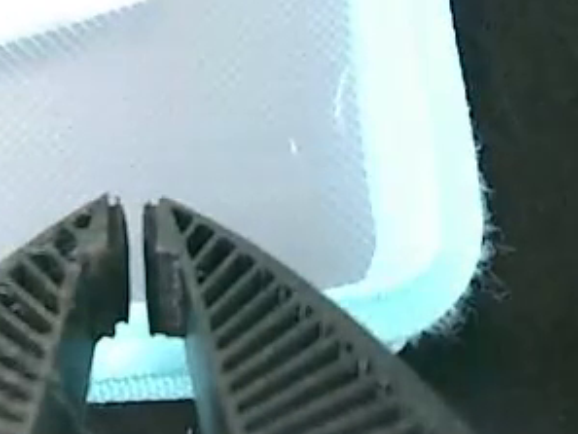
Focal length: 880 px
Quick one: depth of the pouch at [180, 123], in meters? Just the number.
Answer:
0.175
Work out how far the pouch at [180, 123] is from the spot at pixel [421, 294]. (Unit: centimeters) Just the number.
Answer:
5.7
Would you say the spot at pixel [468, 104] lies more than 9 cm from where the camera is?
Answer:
yes
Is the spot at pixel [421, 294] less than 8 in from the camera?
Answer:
yes
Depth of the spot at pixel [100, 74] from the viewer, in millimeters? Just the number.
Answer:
172
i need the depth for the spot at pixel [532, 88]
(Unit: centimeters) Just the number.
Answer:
18.4
